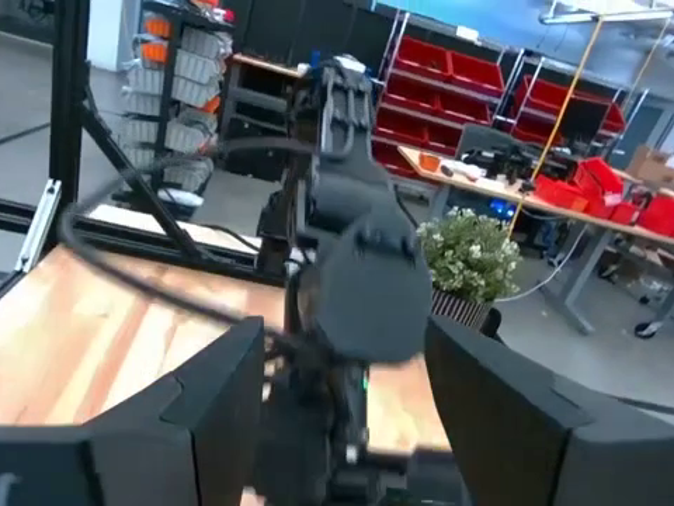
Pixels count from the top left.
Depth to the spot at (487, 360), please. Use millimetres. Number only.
81
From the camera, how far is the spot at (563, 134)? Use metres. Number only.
3.403
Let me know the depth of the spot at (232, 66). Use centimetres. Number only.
302.9
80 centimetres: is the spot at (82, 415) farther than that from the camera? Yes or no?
No
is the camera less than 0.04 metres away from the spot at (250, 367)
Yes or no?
No
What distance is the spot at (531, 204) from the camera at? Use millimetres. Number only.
2206
